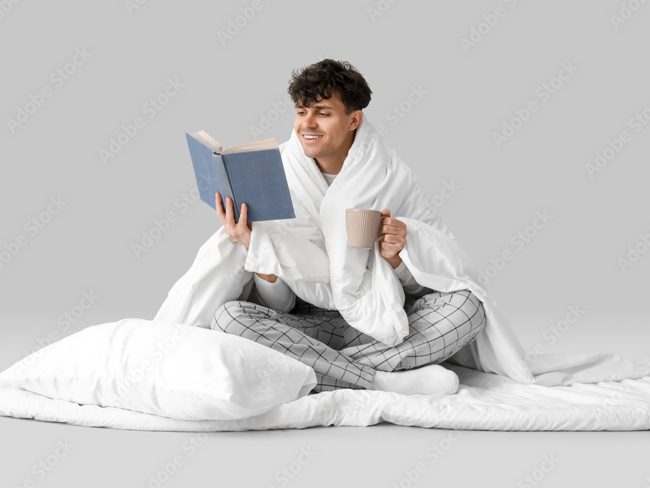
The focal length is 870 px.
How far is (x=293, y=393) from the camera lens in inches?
126

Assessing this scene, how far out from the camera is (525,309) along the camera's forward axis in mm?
6302

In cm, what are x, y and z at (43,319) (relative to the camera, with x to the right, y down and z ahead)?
(-179, 48, 558)

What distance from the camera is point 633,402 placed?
10.8 ft

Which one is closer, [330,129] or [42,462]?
[42,462]

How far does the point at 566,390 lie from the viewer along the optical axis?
358 centimetres

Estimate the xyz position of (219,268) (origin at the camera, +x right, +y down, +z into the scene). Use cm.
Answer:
(-45, 10, 374)

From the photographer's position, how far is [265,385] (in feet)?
10.2

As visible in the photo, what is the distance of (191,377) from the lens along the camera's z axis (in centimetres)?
303

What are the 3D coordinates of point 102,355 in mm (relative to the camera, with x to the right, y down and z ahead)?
(-819, 412, 3233)

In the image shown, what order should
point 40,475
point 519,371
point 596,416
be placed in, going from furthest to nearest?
point 519,371 > point 596,416 > point 40,475

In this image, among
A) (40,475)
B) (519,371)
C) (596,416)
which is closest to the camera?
(40,475)

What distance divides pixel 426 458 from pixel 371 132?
163 centimetres

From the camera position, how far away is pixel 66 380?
3.25 metres

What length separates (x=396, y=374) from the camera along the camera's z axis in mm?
3601

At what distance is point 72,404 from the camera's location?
10.7ft

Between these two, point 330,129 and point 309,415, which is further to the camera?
point 330,129

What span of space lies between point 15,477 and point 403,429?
1347 mm

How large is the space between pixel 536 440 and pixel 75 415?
165cm

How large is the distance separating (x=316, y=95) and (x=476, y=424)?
151cm

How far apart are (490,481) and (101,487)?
3.78 feet

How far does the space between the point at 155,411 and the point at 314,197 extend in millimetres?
1241

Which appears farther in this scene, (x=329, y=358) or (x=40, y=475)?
(x=329, y=358)
